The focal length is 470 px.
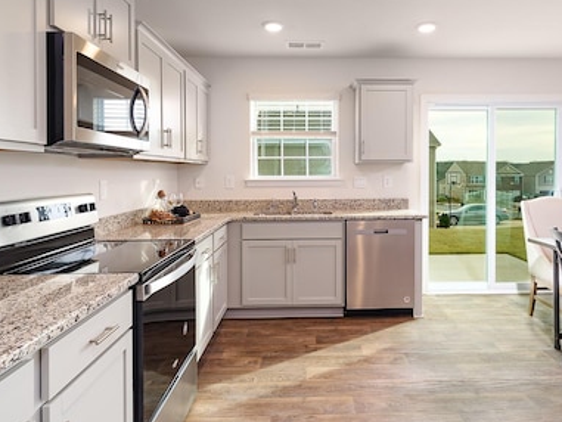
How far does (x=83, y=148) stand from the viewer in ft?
6.55

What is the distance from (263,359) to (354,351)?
0.63m

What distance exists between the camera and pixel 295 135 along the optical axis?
15.1 feet

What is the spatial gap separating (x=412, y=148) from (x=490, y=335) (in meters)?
1.79

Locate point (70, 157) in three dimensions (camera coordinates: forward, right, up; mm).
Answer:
(2507, -1113, 283)

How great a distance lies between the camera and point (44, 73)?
1.69m

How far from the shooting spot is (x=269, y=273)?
3950 mm

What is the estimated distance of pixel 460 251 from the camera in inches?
188

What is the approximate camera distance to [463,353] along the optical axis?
3.10 metres

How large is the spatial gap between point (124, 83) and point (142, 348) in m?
1.22

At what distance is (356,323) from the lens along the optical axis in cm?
381

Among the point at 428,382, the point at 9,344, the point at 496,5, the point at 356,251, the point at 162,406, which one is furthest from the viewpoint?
the point at 356,251

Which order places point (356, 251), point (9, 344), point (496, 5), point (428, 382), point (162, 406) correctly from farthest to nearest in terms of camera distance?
point (356, 251)
point (496, 5)
point (428, 382)
point (162, 406)
point (9, 344)

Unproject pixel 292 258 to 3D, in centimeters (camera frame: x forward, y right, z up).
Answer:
(394, 10, -41)

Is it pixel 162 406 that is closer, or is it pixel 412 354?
pixel 162 406

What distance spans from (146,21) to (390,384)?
3056 mm

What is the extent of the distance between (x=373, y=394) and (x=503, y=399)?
2.26 feet

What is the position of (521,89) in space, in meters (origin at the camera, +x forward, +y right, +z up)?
(4.56, 2.37, 1.20)

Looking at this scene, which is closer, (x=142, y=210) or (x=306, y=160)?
(x=142, y=210)

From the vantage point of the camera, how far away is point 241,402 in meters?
2.46

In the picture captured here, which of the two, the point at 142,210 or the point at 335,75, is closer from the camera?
the point at 142,210

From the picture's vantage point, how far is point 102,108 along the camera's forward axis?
1.97m

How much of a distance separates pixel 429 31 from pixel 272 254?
87.1 inches
